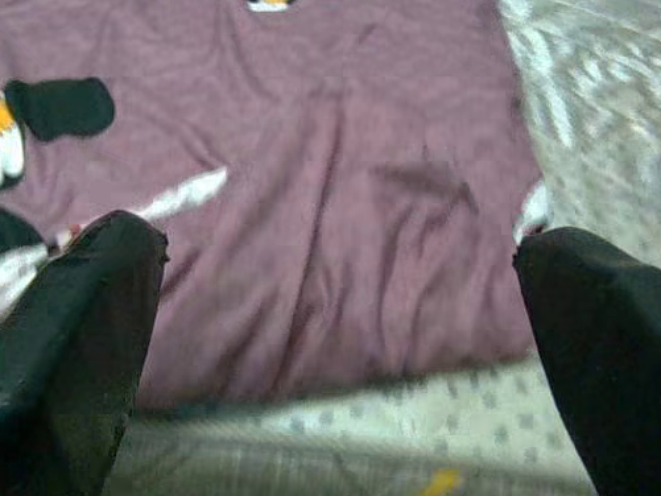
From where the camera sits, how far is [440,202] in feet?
1.18

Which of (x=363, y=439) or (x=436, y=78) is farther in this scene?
(x=436, y=78)

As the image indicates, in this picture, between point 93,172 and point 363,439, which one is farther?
point 93,172

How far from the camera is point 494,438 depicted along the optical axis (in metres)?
0.31

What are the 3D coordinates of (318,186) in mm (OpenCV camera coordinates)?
(-7, -37, 325)

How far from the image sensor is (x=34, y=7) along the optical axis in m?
0.57

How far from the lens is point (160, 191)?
0.39 meters

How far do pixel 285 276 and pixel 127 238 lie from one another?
20.4 cm

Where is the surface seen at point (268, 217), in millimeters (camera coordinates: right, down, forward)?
(-35, -17, 302)

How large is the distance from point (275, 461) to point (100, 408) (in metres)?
0.24

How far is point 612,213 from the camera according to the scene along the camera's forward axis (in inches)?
17.48

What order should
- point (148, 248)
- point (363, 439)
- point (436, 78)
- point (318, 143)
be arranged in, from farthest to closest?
1. point (436, 78)
2. point (318, 143)
3. point (363, 439)
4. point (148, 248)

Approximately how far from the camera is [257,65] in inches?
20.15

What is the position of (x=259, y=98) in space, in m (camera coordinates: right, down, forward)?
(-0.064, -0.134, 0.475)

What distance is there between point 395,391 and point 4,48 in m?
0.49

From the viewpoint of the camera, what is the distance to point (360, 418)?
0.31m

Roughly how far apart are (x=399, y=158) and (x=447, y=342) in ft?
0.39

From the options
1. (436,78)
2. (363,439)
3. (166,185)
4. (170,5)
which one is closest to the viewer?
(363,439)

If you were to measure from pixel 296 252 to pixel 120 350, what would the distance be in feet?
0.72

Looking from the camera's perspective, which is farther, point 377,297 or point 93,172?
point 93,172

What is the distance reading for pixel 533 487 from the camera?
0.30 metres

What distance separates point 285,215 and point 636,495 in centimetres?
24.8

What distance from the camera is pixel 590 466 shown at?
83mm
